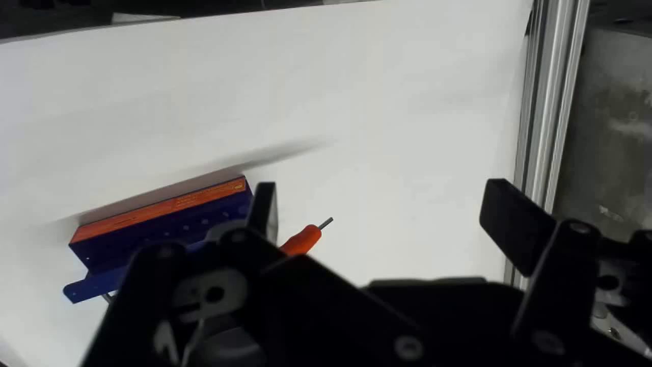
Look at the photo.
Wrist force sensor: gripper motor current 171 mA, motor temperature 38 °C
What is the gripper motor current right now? 171 mA
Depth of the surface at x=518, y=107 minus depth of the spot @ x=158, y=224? 4.7 in.
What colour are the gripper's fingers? Black
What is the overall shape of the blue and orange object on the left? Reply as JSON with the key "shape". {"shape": "long and rectangular"}
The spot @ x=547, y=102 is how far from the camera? 21.0 in.
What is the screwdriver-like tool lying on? A white surface
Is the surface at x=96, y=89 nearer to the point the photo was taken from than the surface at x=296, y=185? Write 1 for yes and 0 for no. 1
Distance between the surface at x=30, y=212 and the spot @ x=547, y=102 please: 26.4 in.
